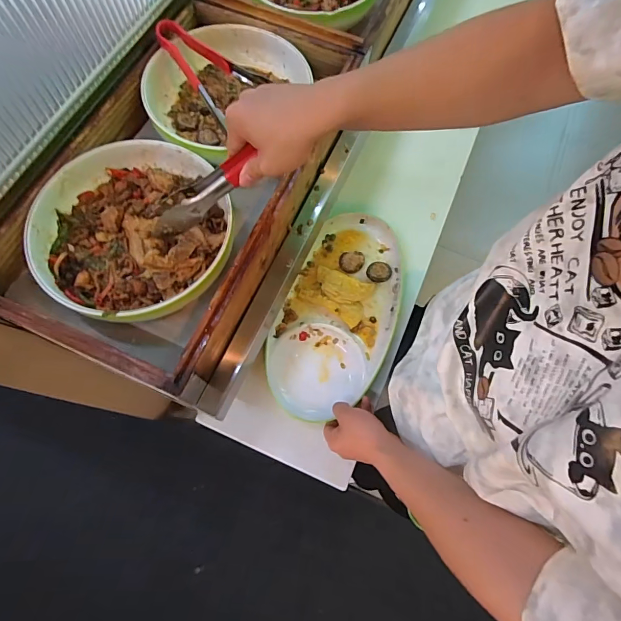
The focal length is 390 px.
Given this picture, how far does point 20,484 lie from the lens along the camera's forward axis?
1089mm

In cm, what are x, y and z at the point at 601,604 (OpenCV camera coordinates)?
(17.8, 18.0, 23.7)

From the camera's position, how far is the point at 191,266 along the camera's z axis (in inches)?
18.95

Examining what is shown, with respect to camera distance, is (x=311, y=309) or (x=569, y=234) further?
(x=311, y=309)

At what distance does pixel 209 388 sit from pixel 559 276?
0.403 m

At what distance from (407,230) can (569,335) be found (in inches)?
18.96

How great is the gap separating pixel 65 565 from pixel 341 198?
3.933ft

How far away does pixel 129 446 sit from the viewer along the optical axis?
1.272 metres

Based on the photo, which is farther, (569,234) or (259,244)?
(259,244)

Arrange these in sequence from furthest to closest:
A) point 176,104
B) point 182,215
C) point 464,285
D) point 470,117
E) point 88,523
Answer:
1. point 88,523
2. point 176,104
3. point 464,285
4. point 182,215
5. point 470,117

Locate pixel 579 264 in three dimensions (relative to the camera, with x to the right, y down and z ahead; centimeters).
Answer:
(17.6, -3.0, 25.3)

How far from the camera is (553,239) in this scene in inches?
10.96

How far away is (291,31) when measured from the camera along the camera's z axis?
0.592m

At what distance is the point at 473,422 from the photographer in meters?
0.372

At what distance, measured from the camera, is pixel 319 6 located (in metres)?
0.664

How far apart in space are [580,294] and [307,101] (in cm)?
26.1

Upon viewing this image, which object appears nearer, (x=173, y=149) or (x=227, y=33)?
(x=173, y=149)

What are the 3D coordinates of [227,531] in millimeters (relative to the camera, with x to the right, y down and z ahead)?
(-269, 713, 1247)

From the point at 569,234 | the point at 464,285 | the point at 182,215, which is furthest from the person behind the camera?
the point at 464,285

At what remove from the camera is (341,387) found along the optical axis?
612mm

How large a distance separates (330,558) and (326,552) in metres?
0.024

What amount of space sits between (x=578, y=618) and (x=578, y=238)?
0.245 metres

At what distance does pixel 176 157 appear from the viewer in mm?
521
